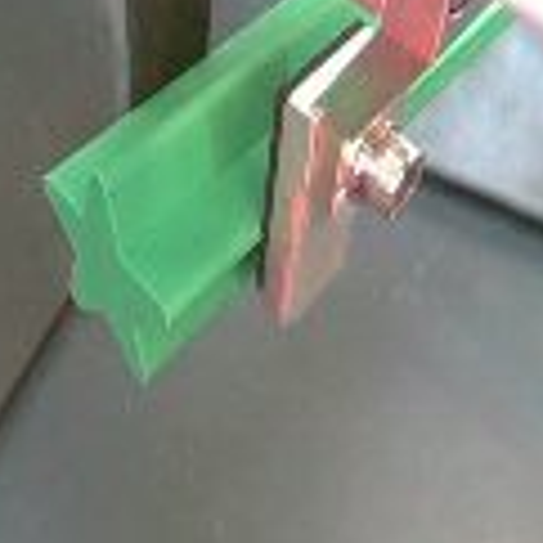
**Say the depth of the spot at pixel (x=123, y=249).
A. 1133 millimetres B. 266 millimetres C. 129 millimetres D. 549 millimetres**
C.

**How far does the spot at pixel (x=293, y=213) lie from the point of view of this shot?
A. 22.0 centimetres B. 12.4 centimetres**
B.

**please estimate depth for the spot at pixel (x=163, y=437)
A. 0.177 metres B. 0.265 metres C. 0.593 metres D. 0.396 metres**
B.

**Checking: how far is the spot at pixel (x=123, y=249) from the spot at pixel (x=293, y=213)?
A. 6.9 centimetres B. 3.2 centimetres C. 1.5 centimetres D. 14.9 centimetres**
B.

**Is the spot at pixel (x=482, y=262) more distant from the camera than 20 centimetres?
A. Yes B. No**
A.

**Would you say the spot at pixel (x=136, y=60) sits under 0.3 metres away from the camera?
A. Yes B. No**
A.

